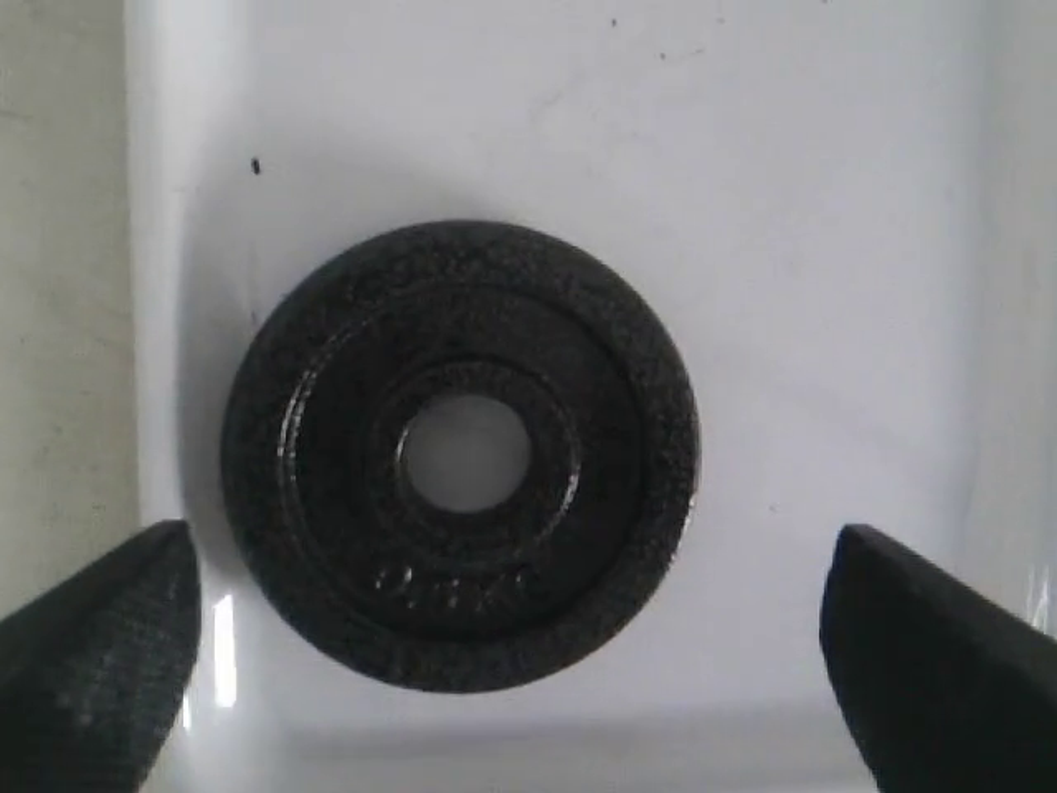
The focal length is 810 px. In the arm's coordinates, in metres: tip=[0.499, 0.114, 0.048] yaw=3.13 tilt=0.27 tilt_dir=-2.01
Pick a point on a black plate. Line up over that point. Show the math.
Black plate: at (461, 456)
Spot straight below the gripper: (495, 503)
Error right in the image ≈ -0.007 m
Error up in the image ≈ 0.007 m
Image right, in the arm's axes = (cos(yaw), sin(yaw)) = (cos(3.13), sin(3.13)) = (-1.000, 0.012)
Image up, in the arm's axes = (-sin(yaw), cos(yaw)) = (-0.012, -1.000)
Move = error right × image right + error up × image up = -0.007 × (-1.000, 0.012) + 0.007 × (-0.012, -1.000) = (0.007, -0.007) m
New position = tip + move = (0.499, 0.114) + (0.007, -0.007) = (0.506, 0.107) m
Distance to move = √(0.007² + (-0.007)²) = 0.010 m
Lined up before moving (within 0.02 m)? 0.010 < 0.02, so yes
